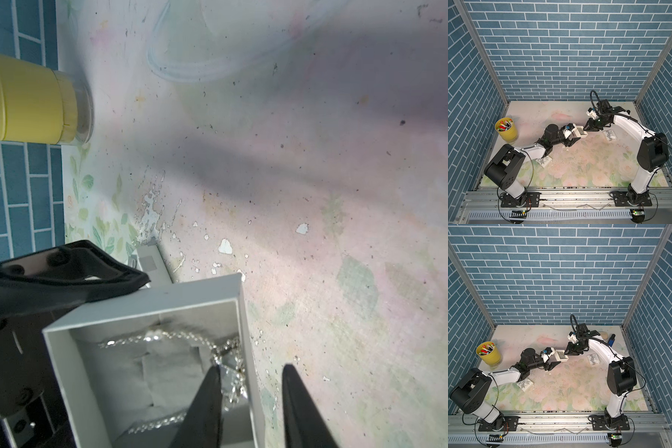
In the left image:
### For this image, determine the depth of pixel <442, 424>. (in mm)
Around 173 millimeters

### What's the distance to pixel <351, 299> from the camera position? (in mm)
Around 207 millimeters

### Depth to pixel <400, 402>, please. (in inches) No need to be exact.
Around 7 inches

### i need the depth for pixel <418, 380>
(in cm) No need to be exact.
Around 18 centimeters

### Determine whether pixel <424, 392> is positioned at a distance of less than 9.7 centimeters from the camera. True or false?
False

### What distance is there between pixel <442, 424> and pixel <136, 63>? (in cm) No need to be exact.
Around 49 centimeters

